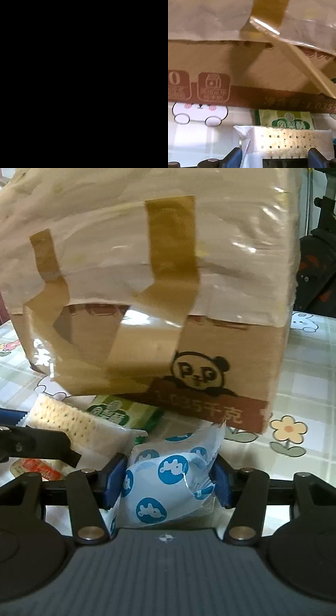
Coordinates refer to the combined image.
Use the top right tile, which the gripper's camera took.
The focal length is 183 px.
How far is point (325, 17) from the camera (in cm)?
14.7
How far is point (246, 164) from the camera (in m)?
0.14
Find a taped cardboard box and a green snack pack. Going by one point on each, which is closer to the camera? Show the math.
Taped cardboard box: pixel (234, 61), depth ≈ 17.1 cm
Green snack pack: pixel (290, 121), depth ≈ 20.9 cm
Compare the depths: 17.1 < 20.9
Closer to the camera: taped cardboard box
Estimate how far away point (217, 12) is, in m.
0.13
